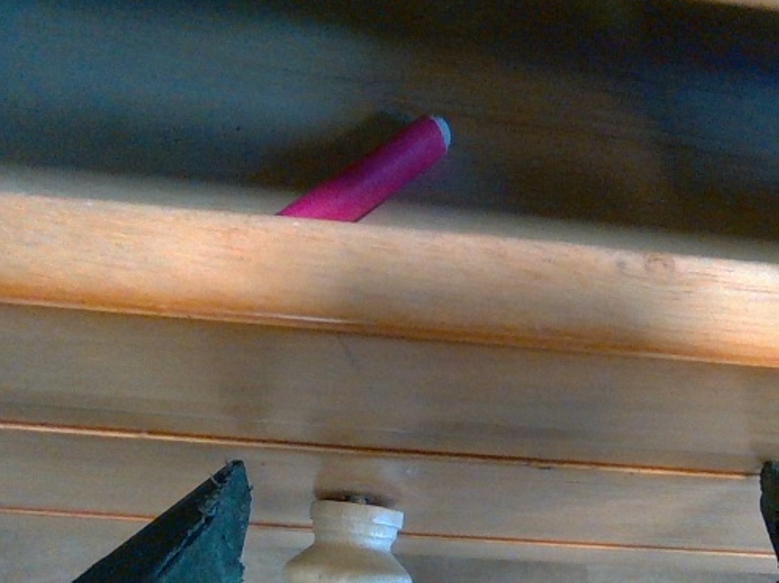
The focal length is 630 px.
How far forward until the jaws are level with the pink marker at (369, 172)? 11.1 cm in the pointing direction.
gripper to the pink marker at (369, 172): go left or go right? Left for the pink marker at (369, 172).
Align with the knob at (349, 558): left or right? Left, that's it.
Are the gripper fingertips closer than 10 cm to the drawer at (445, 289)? Yes.
